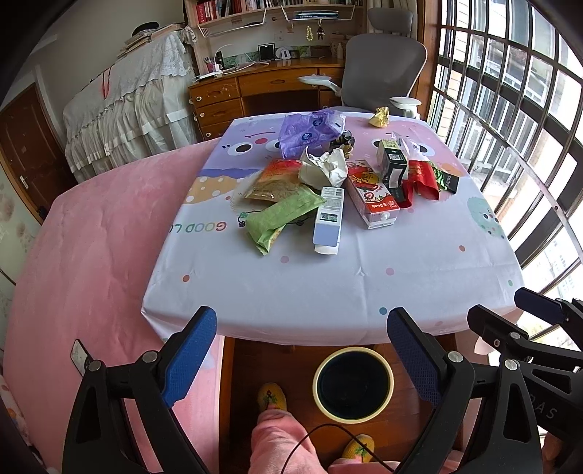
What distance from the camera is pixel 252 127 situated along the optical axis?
553 millimetres

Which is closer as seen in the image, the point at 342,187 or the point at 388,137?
the point at 342,187

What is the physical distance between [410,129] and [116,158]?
204.1cm

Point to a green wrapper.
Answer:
(280, 219)

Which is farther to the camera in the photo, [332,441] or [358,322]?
[332,441]

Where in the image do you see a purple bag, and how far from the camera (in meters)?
(310, 131), 0.406 meters

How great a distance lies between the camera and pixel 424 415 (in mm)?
593

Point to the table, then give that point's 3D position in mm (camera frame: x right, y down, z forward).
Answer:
(328, 292), at (37, 49, 254)

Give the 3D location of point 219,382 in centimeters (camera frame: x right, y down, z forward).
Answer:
(-21.0, 36.1, 50.7)

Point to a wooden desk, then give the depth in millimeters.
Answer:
(262, 88), 1124 millimeters

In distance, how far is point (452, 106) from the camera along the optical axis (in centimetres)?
77.3

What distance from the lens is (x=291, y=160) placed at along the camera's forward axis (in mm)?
405

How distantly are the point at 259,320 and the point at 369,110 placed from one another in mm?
1236

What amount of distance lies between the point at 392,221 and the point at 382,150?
135 mm

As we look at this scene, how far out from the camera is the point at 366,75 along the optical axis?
2.896 feet

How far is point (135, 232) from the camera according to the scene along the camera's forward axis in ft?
1.795

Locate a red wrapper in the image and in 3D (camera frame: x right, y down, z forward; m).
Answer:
(419,179), at (0.197, -0.112, 0.309)

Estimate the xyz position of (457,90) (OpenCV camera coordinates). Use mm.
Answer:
(756, -748, 641)

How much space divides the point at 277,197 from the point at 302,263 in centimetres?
12.2

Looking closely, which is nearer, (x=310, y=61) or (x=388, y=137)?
(x=388, y=137)

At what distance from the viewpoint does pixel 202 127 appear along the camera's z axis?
1342 mm

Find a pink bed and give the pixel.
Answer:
(83,263)

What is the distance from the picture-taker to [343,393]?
0.644 metres
